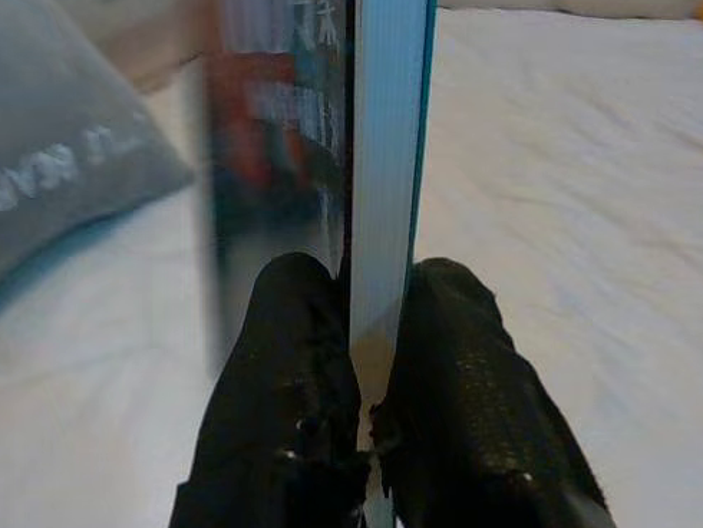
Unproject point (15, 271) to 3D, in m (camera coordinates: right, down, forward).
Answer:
(-0.230, 0.006, 0.383)

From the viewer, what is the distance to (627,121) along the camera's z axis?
0.66 meters

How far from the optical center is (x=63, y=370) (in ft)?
1.07

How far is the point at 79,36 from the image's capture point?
0.41 metres

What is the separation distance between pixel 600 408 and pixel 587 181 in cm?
27.0

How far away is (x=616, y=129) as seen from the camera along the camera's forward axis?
0.64m

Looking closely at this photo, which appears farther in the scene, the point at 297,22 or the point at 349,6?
the point at 297,22

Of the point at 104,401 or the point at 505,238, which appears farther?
the point at 505,238

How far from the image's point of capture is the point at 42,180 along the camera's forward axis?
34.2 centimetres

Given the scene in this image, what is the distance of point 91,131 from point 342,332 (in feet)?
1.19

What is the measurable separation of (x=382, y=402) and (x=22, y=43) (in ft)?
1.25

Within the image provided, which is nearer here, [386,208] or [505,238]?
[386,208]

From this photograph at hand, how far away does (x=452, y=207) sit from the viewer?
499 mm

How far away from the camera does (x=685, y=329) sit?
1.306 feet

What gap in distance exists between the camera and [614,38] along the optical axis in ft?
2.88

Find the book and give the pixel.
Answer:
(332, 89)

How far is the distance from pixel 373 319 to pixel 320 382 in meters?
0.01

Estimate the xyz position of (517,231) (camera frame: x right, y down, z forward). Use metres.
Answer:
(0.132, -0.026, 0.477)
